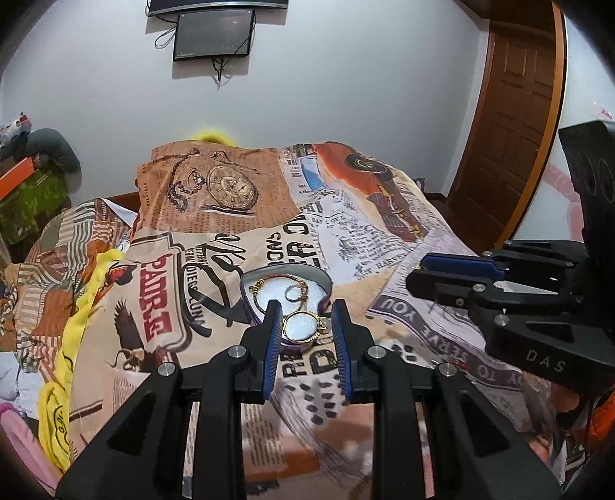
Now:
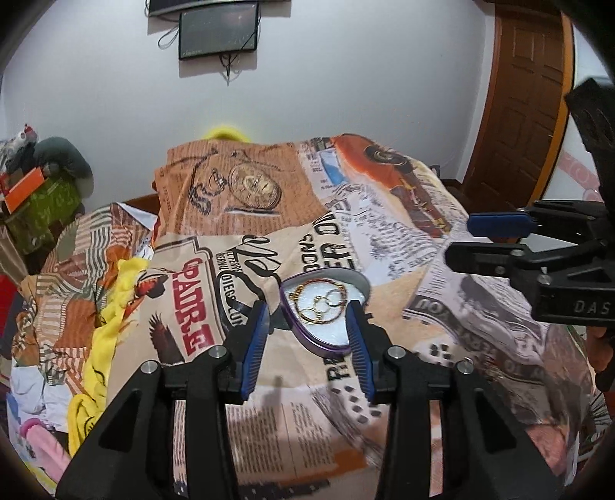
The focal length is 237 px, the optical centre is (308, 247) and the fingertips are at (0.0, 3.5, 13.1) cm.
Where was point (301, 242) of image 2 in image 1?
[268, 240]
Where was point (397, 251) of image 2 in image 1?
[365, 252]
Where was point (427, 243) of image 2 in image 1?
[397, 245]
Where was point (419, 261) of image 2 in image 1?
[388, 262]
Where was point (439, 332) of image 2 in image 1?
[403, 333]
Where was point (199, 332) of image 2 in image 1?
[158, 319]
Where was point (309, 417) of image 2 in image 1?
[260, 413]
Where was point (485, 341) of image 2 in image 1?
[455, 344]
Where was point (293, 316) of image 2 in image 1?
[251, 309]
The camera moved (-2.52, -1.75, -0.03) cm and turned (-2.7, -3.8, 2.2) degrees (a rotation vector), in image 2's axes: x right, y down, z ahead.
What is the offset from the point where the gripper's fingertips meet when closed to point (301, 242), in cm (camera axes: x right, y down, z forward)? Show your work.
In image 1: (268, 240)
Lens distortion: small
With the camera's turn undone = (268, 240) rotated by (2.7, 3.8, -2.2) degrees = (283, 230)
Disparity in x = 283 - 301 = -18 px
Pixels from centre = 283 - 308 = -25 px
Depth = (focal length × move right - pixels from centre × move ahead) / disparity = (237 × (-2.52) - (-25) × (-0.03)) / (-18) = (-597.24 - 0.75) / (-18) = -597.99 / (-18) = 33.2 cm
Right of the camera = (x - centre x) × depth / focal length = (301 - 308) × 33.2 / 237 = -1.0 cm
Down from the camera = (y - centre y) × depth / focal length = (242 - 247) × 33.2 / 237 = -0.7 cm
From the fingertips = (right, down, depth) - fingertips = (-1.0, -0.7, 33.2) - (0.0, 3.5, 13.1) = (-1.0, -4.2, 20.1) cm
Between the fingers? no
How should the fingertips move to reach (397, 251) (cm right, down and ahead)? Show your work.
In image 1: (365, 252)
Lens distortion: too large to triangulate
Estimated depth ≈ 33.6 cm
Right of the camera ≈ 13.3 cm
Down from the camera ≈ 0.6 cm
From the fingertips = (right, down, depth) - fingertips = (13.3, 0.6, 33.6) - (0.0, 3.5, 13.1) = (13.3, -2.9, 20.5) cm
Between the fingers? no
